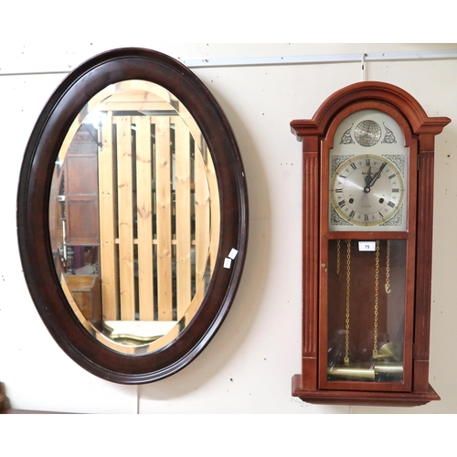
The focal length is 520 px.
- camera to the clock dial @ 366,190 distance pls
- approximately 109.7 cm
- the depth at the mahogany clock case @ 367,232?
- approximately 108.5 cm
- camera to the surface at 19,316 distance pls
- approximately 124.3 cm
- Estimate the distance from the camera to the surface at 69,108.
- approximately 117.8 cm
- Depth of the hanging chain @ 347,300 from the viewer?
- approximately 112.6 cm
